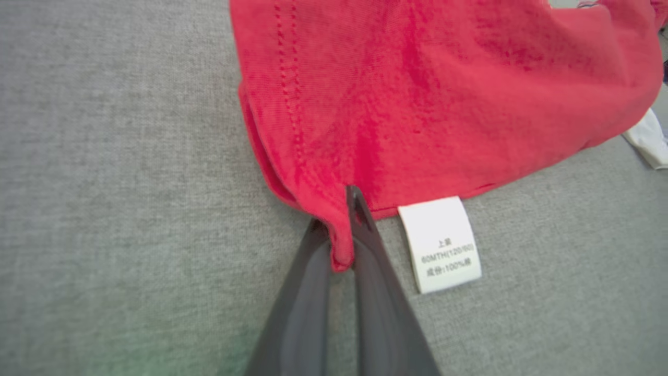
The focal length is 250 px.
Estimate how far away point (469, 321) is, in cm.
9.0
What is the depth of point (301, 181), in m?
0.080
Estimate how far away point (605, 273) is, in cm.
11.8
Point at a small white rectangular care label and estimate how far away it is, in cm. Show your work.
Position in the image: (441, 244)
Endpoints: (430, 201), (451, 286)
Size in pixels = √((451 - 430)² + (286 - 201)²) = 88 px
Actual size ≈ 3.2 cm
Distance from the camera = focal length × actual size / size in pixels = 250 × 3.2 / 88 = 9.1 cm
